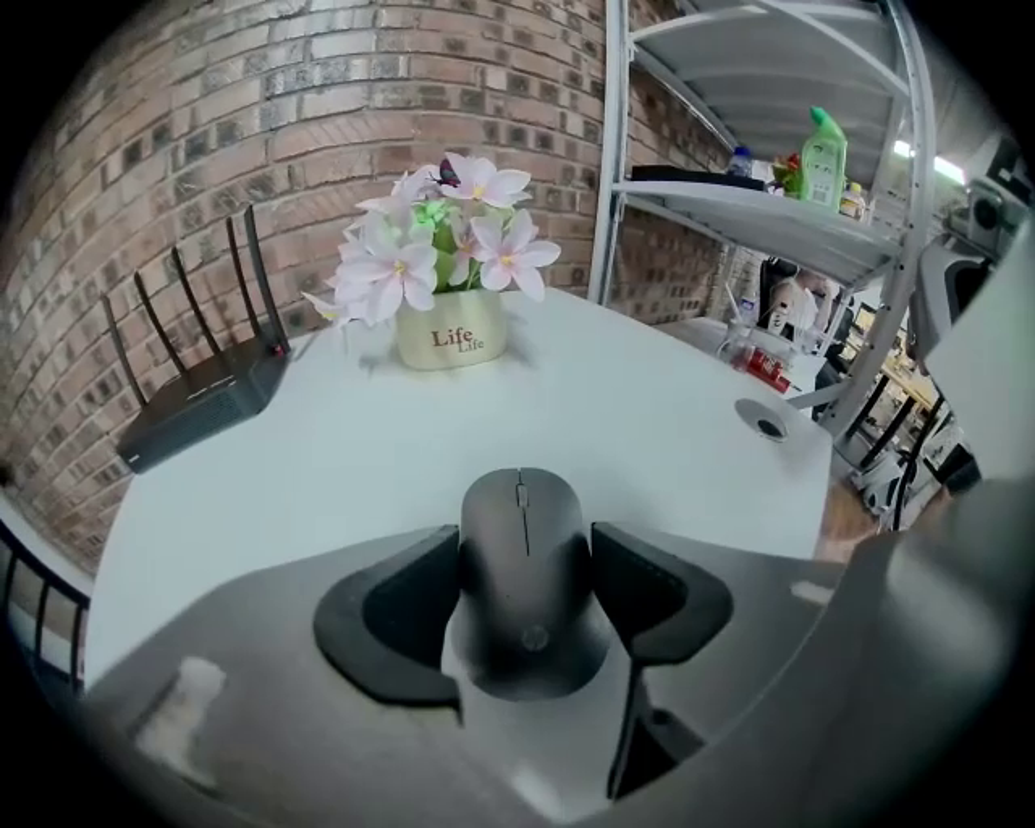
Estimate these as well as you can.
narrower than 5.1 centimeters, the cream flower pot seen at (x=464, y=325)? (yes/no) No
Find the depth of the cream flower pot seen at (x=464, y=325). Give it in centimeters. 23 centimeters
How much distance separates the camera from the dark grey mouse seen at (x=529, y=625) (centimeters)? 8 centimeters
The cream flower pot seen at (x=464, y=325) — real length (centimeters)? 11 centimeters
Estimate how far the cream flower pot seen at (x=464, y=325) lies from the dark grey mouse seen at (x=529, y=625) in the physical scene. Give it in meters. 0.23 meters
